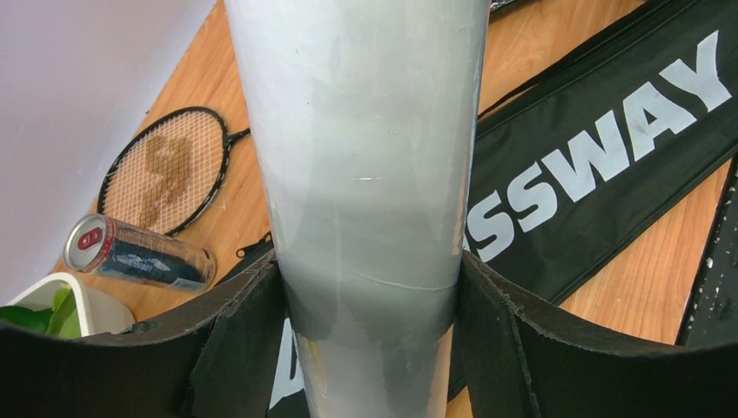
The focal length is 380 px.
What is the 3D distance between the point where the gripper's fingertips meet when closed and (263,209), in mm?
313

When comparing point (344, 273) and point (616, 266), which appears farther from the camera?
point (616, 266)

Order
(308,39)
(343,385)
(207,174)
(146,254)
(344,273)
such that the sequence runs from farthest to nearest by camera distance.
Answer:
(207,174) > (146,254) > (343,385) > (344,273) > (308,39)

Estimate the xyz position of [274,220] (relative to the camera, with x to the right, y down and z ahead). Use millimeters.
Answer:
(-28, 2, 105)

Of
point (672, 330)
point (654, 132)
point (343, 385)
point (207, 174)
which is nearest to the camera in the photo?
point (343, 385)

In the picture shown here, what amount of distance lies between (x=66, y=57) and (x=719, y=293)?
0.751 metres

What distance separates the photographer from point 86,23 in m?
0.512

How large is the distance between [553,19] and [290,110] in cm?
39.3

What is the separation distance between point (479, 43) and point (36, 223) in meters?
0.688

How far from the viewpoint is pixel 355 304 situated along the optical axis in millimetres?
105

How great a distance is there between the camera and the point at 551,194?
1.020ft

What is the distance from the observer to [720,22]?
0.925 ft

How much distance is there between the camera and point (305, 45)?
72 mm

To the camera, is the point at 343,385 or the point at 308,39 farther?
the point at 343,385

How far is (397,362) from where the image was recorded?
118 mm

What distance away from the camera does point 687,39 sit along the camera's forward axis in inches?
11.44

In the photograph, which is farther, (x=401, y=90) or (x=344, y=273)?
(x=344, y=273)

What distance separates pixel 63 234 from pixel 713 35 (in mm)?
805

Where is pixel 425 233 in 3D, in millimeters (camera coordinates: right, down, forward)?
(13, 5, 97)

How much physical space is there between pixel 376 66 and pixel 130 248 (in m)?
0.352

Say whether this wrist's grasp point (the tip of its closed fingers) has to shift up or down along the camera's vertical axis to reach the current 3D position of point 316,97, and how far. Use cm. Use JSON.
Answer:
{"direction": "up", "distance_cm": 4.1}

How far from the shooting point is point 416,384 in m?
0.127

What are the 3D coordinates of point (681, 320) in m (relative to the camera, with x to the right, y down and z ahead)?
(0.212, 0.075, 0.257)

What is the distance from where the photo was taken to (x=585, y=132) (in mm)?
315

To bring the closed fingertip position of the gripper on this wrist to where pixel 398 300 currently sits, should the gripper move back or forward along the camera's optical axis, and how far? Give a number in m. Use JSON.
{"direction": "back", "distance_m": 0.045}

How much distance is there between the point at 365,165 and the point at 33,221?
0.666 metres

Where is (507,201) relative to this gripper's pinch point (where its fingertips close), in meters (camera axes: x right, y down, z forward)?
(0.115, -0.027, 0.175)
